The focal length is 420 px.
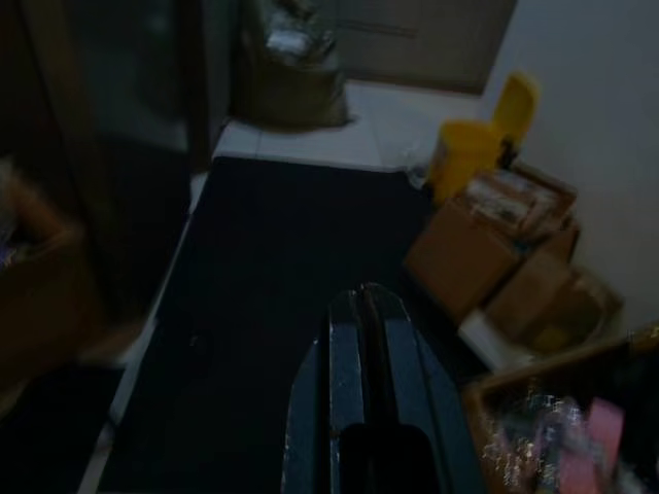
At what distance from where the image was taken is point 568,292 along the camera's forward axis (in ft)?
2.91

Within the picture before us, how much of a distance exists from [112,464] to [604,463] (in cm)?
81.4

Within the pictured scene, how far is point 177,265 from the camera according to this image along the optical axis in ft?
3.86

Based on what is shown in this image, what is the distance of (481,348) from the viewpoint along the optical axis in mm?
997

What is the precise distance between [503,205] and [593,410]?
0.53 meters

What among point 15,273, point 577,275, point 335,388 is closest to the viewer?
point 335,388

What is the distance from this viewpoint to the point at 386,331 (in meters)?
0.08

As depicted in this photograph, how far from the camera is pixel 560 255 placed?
3.291ft

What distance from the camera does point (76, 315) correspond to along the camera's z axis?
1.688 ft

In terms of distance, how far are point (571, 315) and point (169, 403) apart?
889mm

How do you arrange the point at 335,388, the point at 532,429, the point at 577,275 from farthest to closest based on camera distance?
1. the point at 577,275
2. the point at 532,429
3. the point at 335,388

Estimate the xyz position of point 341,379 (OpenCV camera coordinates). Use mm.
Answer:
(2, 24, 73)

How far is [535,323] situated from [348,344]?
96.7 cm

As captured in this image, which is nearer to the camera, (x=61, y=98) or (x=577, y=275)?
(x=61, y=98)

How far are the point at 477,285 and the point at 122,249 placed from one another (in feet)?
2.66

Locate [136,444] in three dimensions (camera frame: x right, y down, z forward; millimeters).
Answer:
(-380, 399, 818)

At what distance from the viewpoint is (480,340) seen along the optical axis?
100.2 cm

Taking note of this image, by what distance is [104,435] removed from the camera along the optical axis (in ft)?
2.70

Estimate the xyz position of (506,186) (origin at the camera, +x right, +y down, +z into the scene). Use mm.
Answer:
(442, -135, 1059)

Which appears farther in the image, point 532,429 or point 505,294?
point 505,294

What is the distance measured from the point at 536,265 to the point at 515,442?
0.47 meters

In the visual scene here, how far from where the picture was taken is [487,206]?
104.7 cm

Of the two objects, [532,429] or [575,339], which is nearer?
[532,429]
